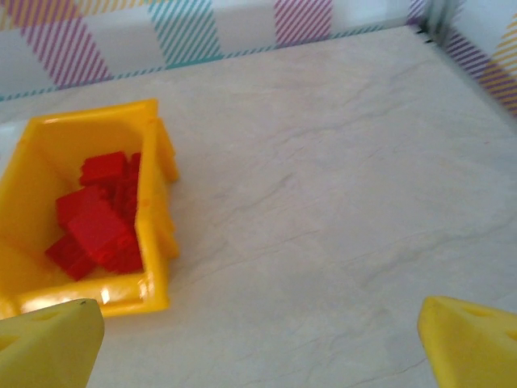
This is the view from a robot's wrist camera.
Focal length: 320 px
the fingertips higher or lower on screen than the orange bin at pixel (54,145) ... Lower
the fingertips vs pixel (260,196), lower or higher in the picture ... Lower
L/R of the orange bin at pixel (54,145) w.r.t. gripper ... Left
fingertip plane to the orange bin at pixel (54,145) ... 0.22 m
